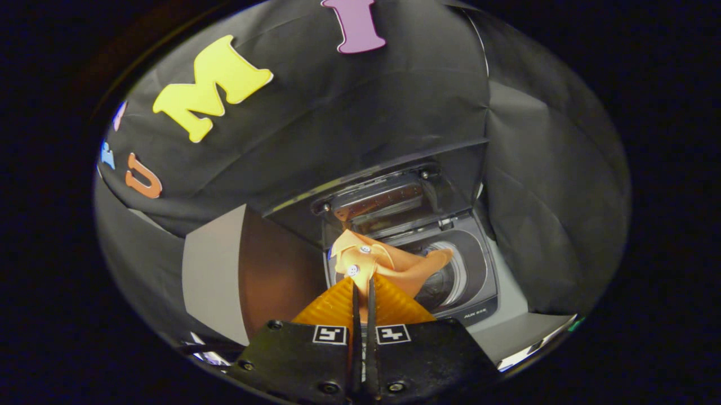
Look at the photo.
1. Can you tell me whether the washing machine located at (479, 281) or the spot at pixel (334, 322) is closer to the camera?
the spot at pixel (334, 322)
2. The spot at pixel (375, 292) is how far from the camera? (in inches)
4.4 in
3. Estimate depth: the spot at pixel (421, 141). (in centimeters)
65.6 cm
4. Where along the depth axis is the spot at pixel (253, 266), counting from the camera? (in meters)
0.247 m
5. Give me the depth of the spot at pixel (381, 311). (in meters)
0.088 m
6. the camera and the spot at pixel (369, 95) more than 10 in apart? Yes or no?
yes
